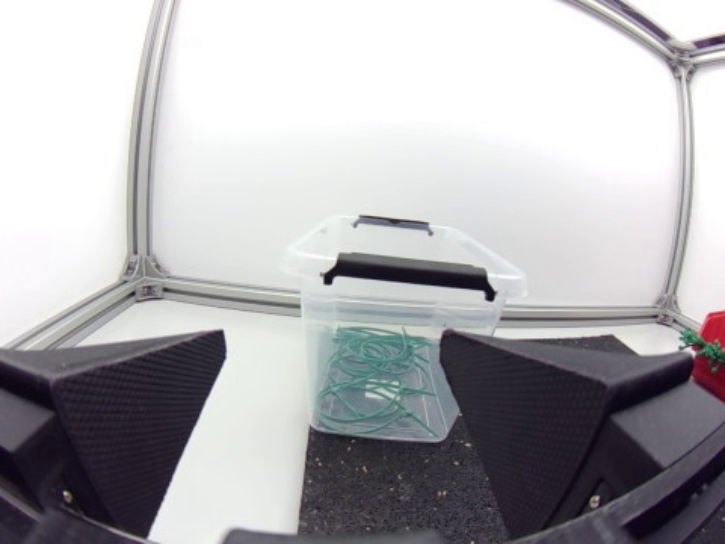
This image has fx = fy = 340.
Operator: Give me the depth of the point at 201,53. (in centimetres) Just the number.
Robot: 50.3
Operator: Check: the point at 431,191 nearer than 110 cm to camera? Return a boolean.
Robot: True
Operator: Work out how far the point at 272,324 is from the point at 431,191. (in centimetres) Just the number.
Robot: 36.8
